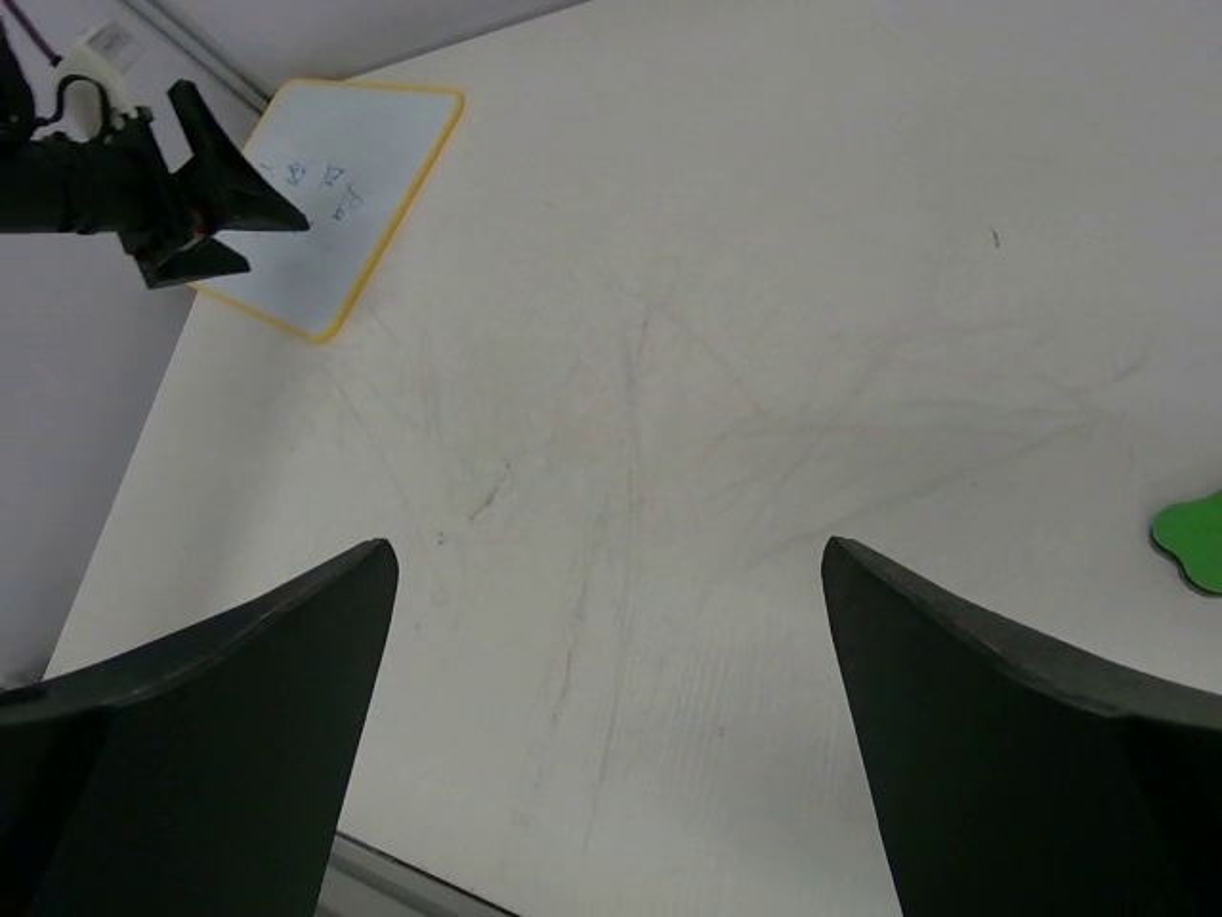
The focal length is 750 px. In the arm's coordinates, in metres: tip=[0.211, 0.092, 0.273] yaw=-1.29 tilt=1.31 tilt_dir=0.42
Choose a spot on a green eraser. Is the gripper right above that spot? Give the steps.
Green eraser: at (1186, 530)
Spot straight below the gripper: (867, 686)
Gap right in the picture: about 0.143 m
Gap up in the picture: about 0.055 m
Picture right, in the arm's axes = (cos(yaw), sin(yaw)) = (cos(-1.29), sin(-1.29)) = (0.277, -0.961)
Picture up, in the arm's axes = (-sin(yaw), cos(yaw)) = (0.961, 0.277)
Move = gap right * picture right + gap up * picture up = 0.143 * (0.277, -0.961) + 0.055 * (0.961, 0.277) = (0.092, -0.122) m
Target = tip + move = (0.211, 0.092) + (0.092, -0.122) = (0.303, -0.030) m
Length of the move = sqrt(0.092^2 + (-0.122)^2) = 0.153 m
Lined up (within 0.02 m)? 0.153 >= 0.02, so no
